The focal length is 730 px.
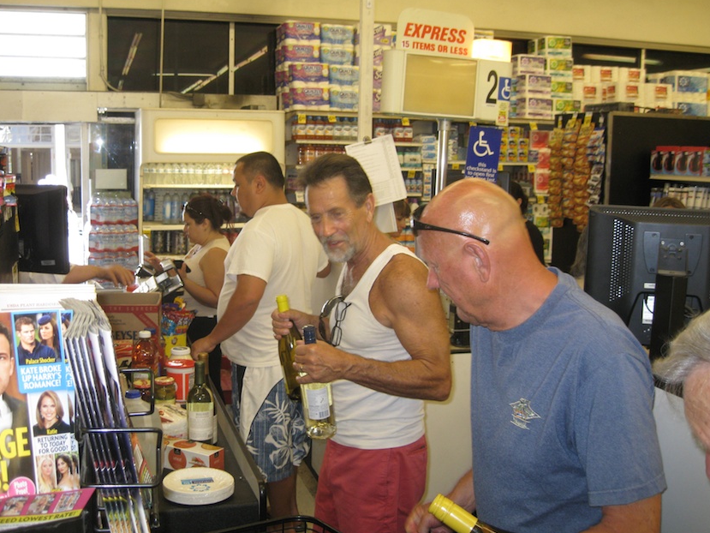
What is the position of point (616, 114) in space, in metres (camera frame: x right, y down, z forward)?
(2.69, -1.57, 7.54)

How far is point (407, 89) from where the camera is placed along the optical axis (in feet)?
13.8

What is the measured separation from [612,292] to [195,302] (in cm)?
307

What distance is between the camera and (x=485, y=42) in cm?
643

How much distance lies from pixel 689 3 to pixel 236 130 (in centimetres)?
665

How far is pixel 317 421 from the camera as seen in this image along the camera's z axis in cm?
218

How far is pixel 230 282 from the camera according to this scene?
11.5 ft

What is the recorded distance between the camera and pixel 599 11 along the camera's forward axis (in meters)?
9.61

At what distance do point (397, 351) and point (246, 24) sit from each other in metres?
6.94

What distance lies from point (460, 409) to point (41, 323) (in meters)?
3.12

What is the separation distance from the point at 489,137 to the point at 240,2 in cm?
457

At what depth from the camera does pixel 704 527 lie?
2214 mm

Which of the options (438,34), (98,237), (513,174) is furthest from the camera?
(513,174)

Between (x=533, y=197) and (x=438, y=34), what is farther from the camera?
(x=533, y=197)

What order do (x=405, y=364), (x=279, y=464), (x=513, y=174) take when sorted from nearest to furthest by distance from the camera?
(x=405, y=364), (x=279, y=464), (x=513, y=174)

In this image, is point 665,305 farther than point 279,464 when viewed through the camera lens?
No

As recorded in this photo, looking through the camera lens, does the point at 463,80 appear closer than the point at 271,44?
Yes

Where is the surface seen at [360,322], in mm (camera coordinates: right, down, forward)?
(19, 177, 2315)

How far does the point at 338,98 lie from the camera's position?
7544 mm

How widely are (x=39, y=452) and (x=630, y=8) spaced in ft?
33.6

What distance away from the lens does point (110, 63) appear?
8.06 meters

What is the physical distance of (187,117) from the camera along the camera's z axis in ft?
24.3

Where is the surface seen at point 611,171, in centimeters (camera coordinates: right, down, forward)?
(265, -98, 756)
